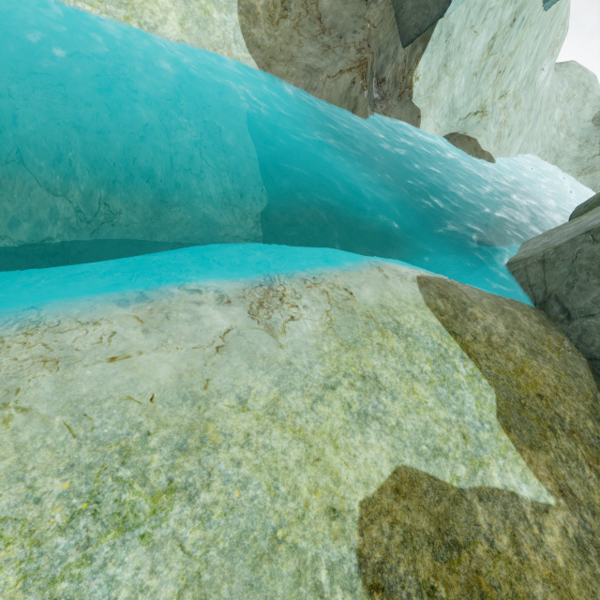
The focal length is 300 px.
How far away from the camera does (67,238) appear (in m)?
12.0

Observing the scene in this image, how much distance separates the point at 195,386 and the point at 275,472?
156 cm

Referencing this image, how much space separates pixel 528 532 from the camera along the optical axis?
4.73 metres

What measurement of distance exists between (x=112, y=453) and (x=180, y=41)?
15.9m

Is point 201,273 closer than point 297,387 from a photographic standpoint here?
No

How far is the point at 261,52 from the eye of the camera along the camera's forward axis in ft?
47.6

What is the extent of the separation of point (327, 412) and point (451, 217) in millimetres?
19347

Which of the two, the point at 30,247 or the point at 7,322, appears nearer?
the point at 7,322

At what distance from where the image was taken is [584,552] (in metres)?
4.89

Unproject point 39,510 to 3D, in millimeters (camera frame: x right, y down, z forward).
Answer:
(-2524, 2042, 2910)

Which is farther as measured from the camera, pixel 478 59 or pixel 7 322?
pixel 478 59

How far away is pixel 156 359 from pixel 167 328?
58cm

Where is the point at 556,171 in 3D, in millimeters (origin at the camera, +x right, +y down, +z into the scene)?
(26335, -13240, 30812)

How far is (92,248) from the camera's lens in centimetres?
1209

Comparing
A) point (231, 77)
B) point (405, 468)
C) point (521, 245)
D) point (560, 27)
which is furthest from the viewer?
point (560, 27)

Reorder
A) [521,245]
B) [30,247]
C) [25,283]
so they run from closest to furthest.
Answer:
[25,283]
[30,247]
[521,245]

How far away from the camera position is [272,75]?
14469 mm

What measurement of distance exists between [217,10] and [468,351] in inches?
689

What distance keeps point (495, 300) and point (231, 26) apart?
1634 centimetres

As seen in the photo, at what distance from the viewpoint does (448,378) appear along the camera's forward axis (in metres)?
6.14

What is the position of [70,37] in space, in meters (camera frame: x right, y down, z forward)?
(-8.32, -9.54, 10.88)

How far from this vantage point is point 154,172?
1225 cm

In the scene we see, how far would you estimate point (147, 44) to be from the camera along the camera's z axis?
39.2 feet
